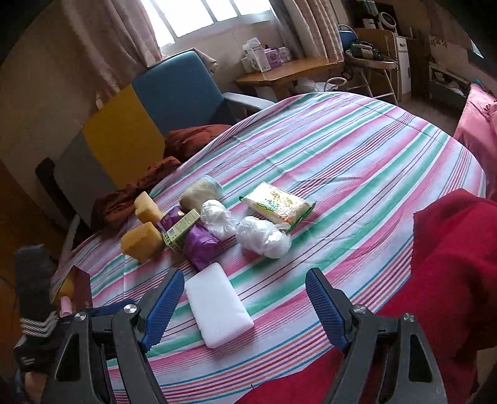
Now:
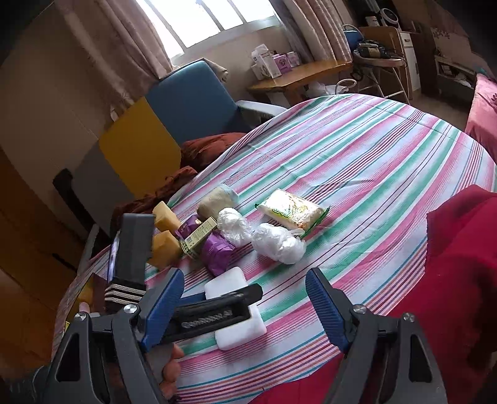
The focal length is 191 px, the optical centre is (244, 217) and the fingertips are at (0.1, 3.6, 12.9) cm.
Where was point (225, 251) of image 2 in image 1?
[208, 244]
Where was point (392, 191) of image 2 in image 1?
[379, 189]
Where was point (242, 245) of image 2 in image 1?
[225, 238]
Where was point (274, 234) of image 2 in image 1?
[260, 228]
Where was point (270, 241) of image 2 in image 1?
[255, 235]
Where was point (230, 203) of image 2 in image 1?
[214, 195]
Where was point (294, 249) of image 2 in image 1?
[280, 243]
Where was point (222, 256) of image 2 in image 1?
[206, 249]
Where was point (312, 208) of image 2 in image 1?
[298, 203]
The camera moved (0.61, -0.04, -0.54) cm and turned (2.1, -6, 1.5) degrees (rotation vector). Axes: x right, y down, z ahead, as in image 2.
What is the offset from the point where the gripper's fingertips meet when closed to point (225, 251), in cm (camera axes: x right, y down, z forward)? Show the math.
In image 1: (208, 244)
Lens distortion: small
Without the rotation = (208, 244) rotated by (-2.1, 6, -1.5) degrees = (229, 251)
Disparity in x = 229 - 225 = 4 px, too small to triangulate
Depth ≈ 25.2 cm
Right of the camera = (x - centre x) * depth / focal length = (225 - 244) * 25.2 / 191 = -2.5 cm
Down from the camera = (y - centre y) * depth / focal length = (251 - 217) * 25.2 / 191 = 4.5 cm
From the fingertips = (right, down, depth) - fingertips = (-2.5, 4.5, 25.2) - (0.1, 3.6, 12.9) = (-2.6, 0.9, 12.3) cm
Would the fingertips close on that exact spot? no
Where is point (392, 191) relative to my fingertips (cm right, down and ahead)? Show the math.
In image 1: (379, 189)
Lens distortion: too large to triangulate
Depth ≈ 21.1 cm
Right of the camera ≈ 21.3 cm
Down from the camera ≈ -3.7 cm
From the fingertips = (right, down, depth) - fingertips = (21.3, -3.7, 21.1) - (0.1, 3.6, 12.9) = (21.2, -7.3, 8.2) cm
Would the fingertips close on that exact spot? no
